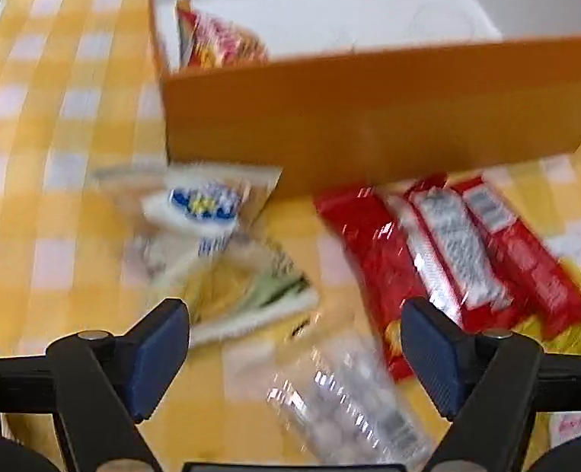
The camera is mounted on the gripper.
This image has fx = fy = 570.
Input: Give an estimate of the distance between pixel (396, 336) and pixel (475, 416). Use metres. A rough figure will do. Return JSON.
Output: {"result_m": 0.21}
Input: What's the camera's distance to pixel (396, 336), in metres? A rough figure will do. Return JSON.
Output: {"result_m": 0.29}
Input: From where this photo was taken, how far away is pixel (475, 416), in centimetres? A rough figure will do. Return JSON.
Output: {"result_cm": 8}
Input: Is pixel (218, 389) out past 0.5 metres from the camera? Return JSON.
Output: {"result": false}
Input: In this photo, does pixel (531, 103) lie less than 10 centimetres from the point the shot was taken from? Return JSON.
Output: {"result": false}
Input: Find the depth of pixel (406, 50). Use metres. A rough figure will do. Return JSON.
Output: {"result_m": 0.26}
